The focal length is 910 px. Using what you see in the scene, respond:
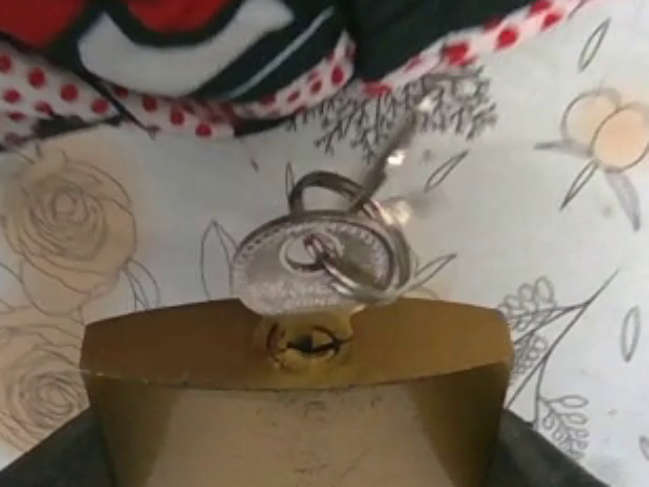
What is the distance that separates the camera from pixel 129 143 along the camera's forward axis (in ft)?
0.53

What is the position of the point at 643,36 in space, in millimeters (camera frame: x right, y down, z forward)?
(49, -31, 141)

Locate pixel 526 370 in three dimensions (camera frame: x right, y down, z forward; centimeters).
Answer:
(3.8, 2.4, 16.9)

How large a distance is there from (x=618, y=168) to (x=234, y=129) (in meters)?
0.07

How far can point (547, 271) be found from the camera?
0.523 feet

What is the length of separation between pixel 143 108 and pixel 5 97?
1.5 centimetres

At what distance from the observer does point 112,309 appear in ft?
0.58

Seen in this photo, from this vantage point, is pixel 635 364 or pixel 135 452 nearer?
pixel 135 452

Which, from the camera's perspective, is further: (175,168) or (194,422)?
(175,168)

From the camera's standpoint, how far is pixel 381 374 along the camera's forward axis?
0.12m

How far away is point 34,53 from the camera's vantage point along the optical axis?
0.09 meters

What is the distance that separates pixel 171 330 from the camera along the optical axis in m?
0.12

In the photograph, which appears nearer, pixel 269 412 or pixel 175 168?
pixel 269 412

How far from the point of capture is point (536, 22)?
114mm

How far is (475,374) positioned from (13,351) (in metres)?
0.11

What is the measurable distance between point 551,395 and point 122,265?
0.09 meters

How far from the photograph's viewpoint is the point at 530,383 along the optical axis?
0.17 metres

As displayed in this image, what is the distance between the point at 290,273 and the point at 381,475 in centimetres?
3.2

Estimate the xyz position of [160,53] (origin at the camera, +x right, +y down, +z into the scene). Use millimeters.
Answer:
(-17, -20, 96)

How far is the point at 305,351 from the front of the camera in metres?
0.12

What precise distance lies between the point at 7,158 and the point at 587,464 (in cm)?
12.5
